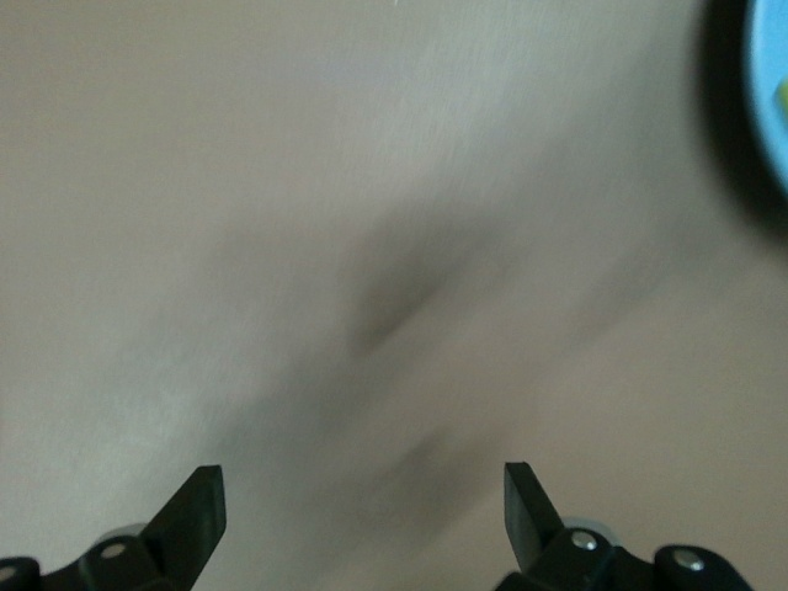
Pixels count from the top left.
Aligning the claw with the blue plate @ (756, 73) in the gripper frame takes 13.7 cm to the right and 13.7 cm up.
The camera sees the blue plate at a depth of 16.5 cm.
